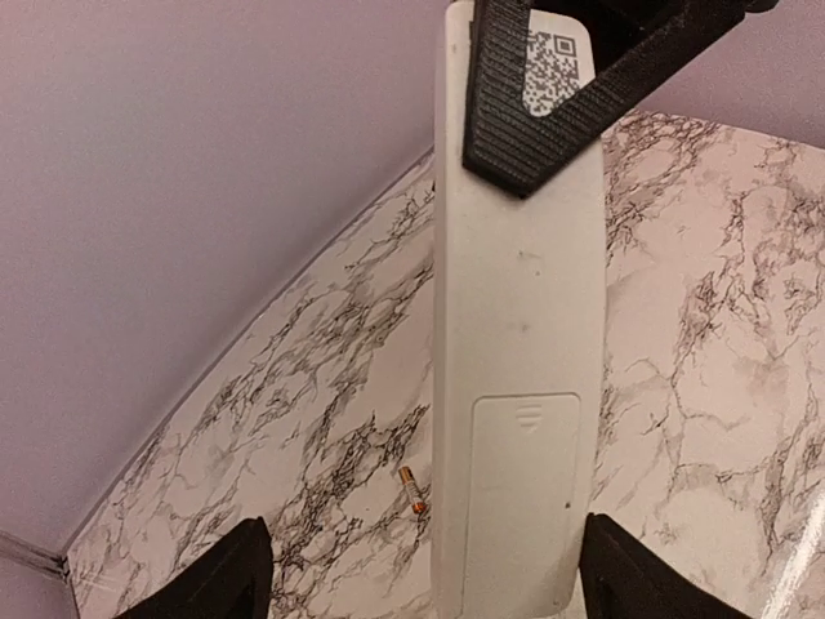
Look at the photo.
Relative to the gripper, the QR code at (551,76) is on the right.
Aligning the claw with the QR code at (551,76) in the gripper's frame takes 0.025 metres right and 0.100 metres up.
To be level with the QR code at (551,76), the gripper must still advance 0.024 metres.
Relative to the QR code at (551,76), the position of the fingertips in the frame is lower.
